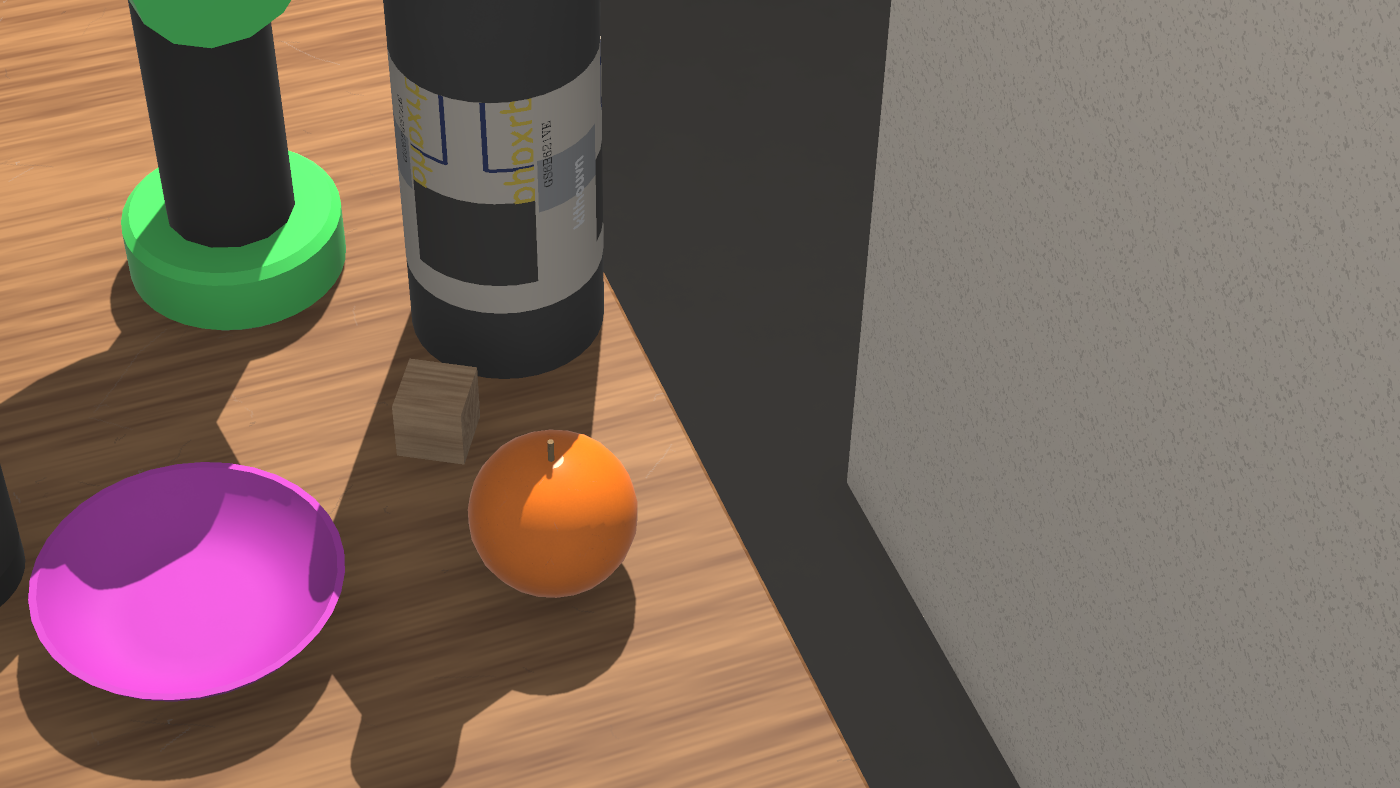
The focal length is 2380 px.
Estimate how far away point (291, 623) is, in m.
0.95
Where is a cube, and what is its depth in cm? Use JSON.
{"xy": [436, 411], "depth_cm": 100.5}
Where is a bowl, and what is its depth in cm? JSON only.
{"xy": [186, 581], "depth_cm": 97.0}
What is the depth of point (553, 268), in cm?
102.4
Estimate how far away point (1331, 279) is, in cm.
114.9
